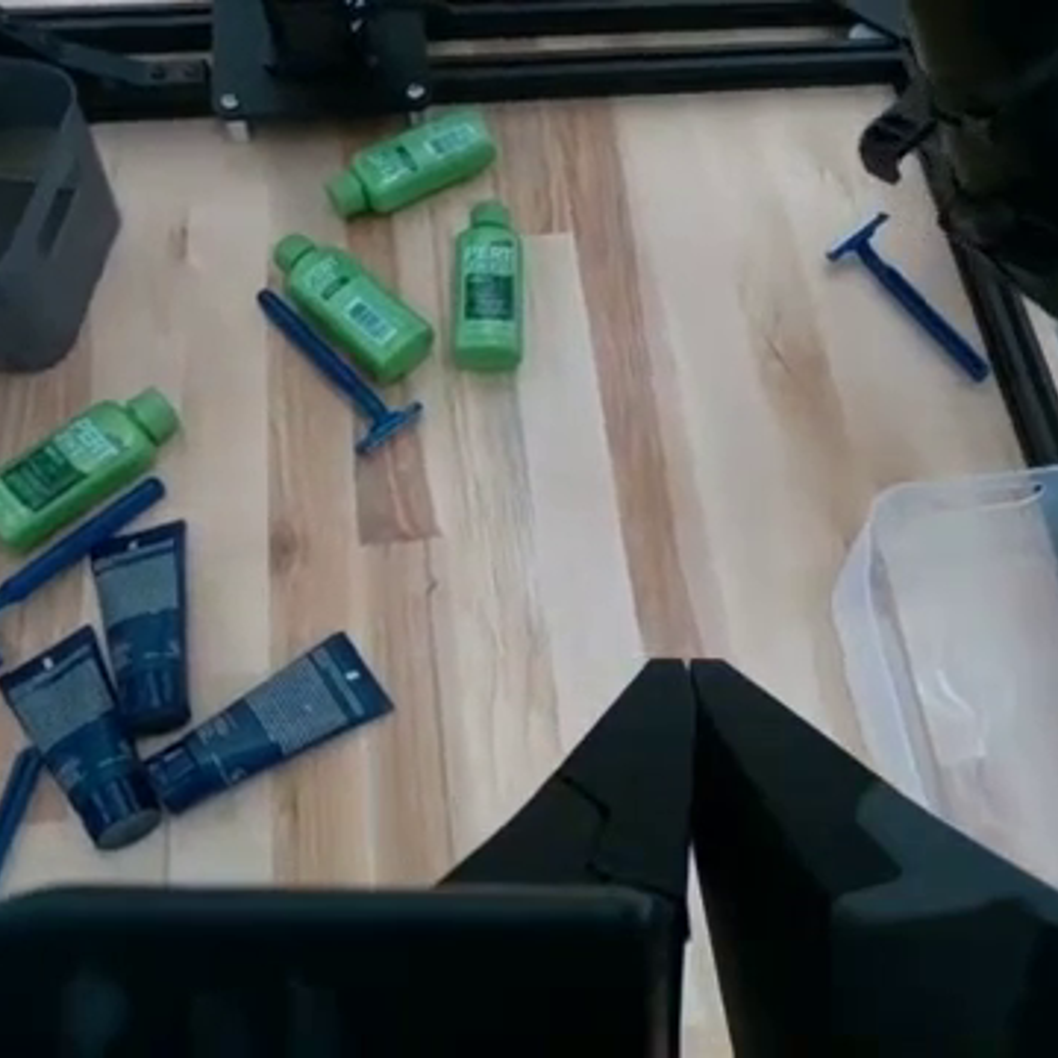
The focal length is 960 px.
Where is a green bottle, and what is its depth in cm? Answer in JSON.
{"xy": [72, 471], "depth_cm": 45.3}
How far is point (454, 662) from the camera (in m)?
0.457
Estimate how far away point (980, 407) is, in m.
0.537
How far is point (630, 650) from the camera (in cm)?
46.7
